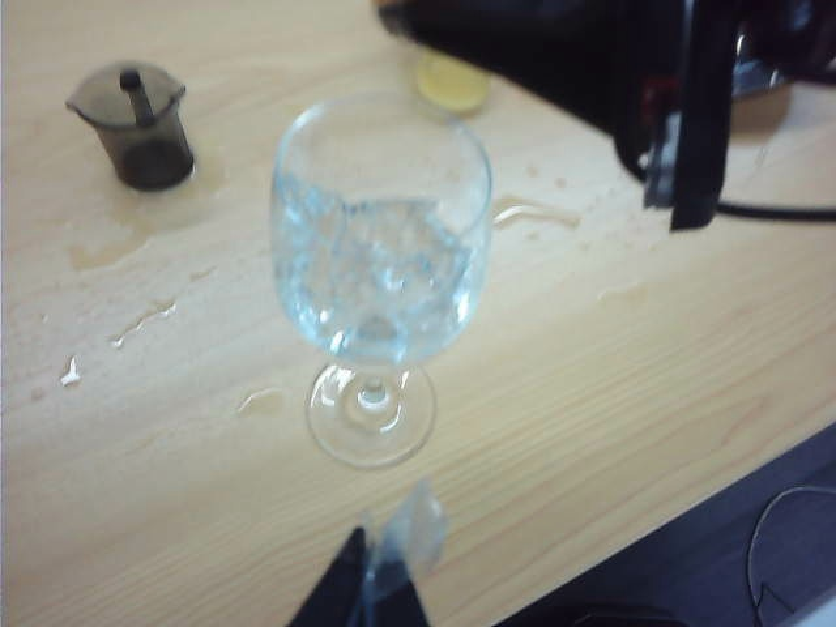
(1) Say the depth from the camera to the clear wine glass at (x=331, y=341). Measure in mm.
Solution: 205
